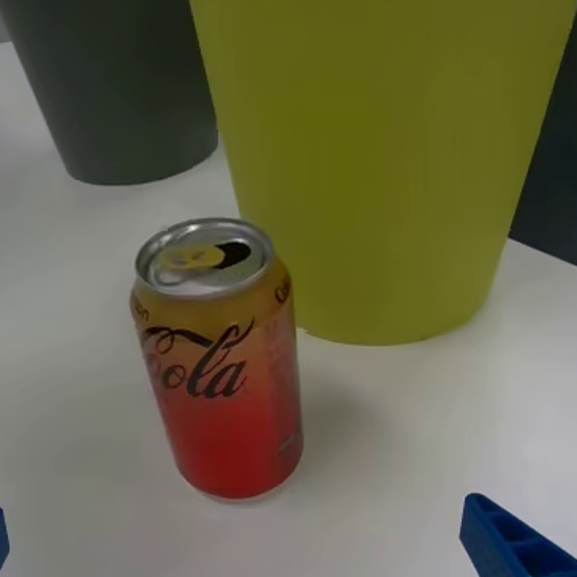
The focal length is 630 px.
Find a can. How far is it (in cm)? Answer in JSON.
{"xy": [220, 359], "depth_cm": 24.4}
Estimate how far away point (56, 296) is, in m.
0.466
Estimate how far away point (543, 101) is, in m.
0.299
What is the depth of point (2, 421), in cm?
36.7
